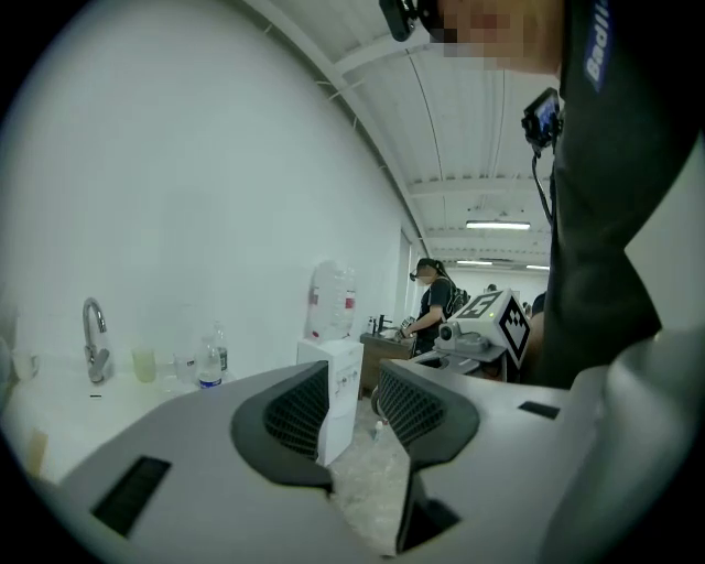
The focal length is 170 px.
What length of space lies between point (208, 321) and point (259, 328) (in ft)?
0.796

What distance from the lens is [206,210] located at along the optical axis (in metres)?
0.492

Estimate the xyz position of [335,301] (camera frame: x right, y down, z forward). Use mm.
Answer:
(-97, 114, 902)

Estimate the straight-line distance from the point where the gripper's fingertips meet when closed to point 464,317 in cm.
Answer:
15.5

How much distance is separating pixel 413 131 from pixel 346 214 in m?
1.312

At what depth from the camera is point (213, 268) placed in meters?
0.540

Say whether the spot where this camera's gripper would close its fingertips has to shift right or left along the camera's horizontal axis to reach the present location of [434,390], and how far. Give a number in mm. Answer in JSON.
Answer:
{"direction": "right", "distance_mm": 29}

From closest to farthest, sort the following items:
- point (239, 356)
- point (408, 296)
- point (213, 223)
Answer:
1. point (213, 223)
2. point (239, 356)
3. point (408, 296)

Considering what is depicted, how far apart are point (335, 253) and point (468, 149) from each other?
6.678 ft

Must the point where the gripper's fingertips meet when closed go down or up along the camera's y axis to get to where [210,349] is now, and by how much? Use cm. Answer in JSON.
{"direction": "down", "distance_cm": 12.8}

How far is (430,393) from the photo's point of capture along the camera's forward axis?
0.062 metres

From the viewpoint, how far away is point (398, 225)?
251.1 cm

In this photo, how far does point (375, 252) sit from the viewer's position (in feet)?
5.957

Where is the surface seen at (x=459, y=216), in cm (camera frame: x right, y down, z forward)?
(216.2, -130.3, 290.9)

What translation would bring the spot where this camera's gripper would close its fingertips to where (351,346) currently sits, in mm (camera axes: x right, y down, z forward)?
(-15, 329, 815)

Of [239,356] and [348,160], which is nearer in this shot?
[239,356]

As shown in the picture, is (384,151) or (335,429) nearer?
(335,429)

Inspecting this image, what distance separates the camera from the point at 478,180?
1821 millimetres

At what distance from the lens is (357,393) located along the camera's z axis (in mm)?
974

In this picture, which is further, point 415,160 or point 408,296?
point 408,296

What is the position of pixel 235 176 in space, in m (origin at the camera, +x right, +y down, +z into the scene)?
(-0.516, -0.455, 0.566)

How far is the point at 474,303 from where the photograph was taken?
20.2 cm

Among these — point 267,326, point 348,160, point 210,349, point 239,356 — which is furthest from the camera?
point 348,160

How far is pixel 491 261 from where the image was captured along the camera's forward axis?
12.382ft

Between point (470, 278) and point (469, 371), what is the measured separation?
17.050ft

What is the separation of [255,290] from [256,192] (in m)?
0.465

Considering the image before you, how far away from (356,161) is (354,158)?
4.6cm
